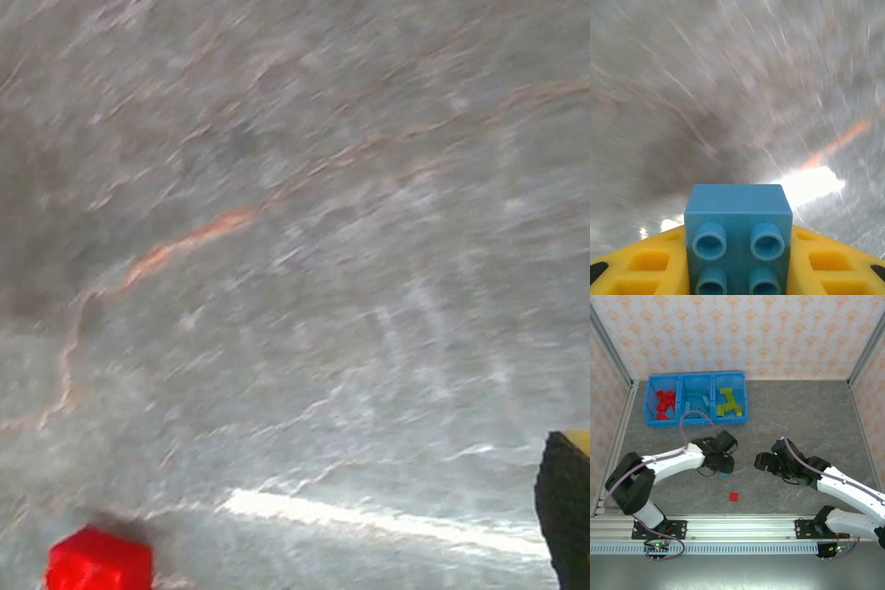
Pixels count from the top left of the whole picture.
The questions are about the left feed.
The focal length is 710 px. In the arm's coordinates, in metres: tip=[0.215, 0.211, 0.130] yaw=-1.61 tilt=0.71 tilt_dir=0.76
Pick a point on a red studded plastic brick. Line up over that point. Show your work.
Red studded plastic brick: at (97, 583)
Spot straight below the gripper: (467, 334)
Offset right in the picture ≈ -0.116 m
Offset up in the picture ≈ -0.091 m
Picture right, in the arm's axes = (cos(yaw), sin(yaw)) = (cos(-1.61), sin(-1.61)) = (-0.039, -0.999)
Picture up, in the arm's axes = (-sin(yaw), cos(yaw)) = (0.999, -0.039)
Move = offset right × picture right + offset up × picture up = -0.116 × (-0.039, -0.999) + (-0.091) × (0.999, -0.039) = (-0.086, 0.119) m
Goal = tip + move = (0.215, 0.211) + (-0.086, 0.119) = (0.129, 0.330) m
Length of the move = √((-0.086)² + 0.119²) = 0.147 m
Lined up to begin with (within 0.02 m)? 0.147 ≥ 0.02, so no
